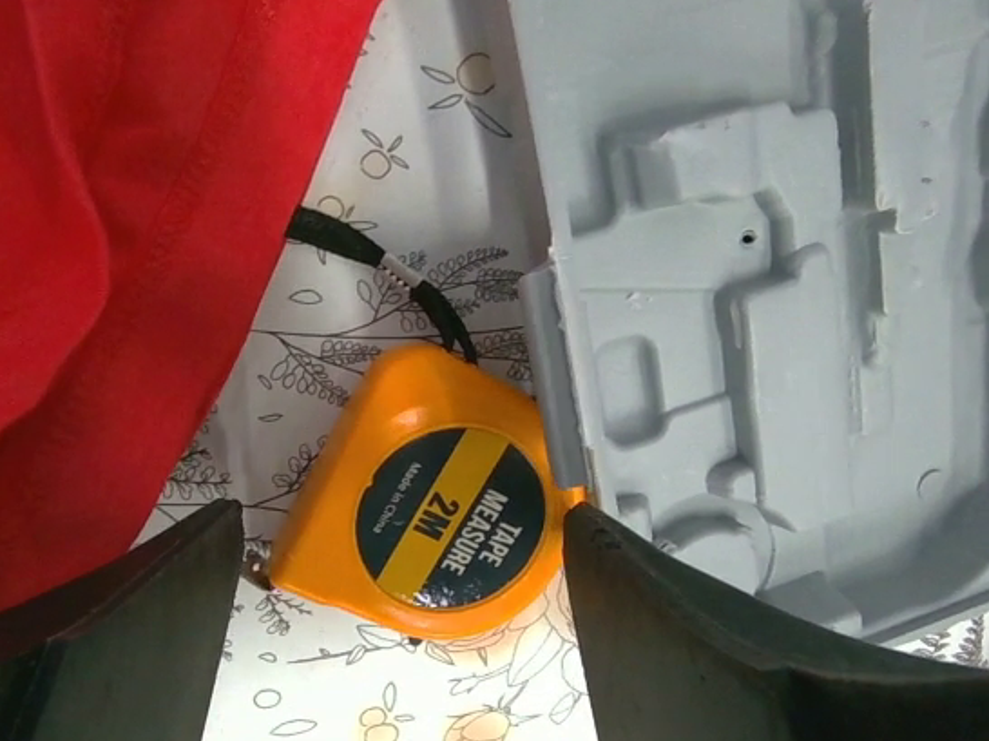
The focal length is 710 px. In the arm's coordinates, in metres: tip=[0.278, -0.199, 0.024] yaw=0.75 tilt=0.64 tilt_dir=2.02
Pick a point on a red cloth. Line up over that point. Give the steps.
Red cloth: at (73, 163)
Going straight down, the gripper lands at: (399, 516)
Error right in the picture ≈ -0.055 m
Error up in the picture ≈ 0.069 m
Picture right, in the arm's axes = (cos(yaw), sin(yaw)) = (cos(0.75), sin(0.75)) = (0.732, 0.682)
Picture up, in the arm's axes = (-sin(yaw), cos(yaw)) = (-0.682, 0.732)
Move = error right · picture right + error up · picture up = -0.055 · (0.732, 0.682) + 0.069 · (-0.682, 0.732) = (-0.087, 0.013) m
New position = tip + move = (0.278, -0.199) + (-0.087, 0.013) = (0.191, -0.186) m
Length of the move = √((-0.087)² + 0.013²) = 0.088 m
Already lined up (within 0.02 m)? 0.088 ≥ 0.02, so no
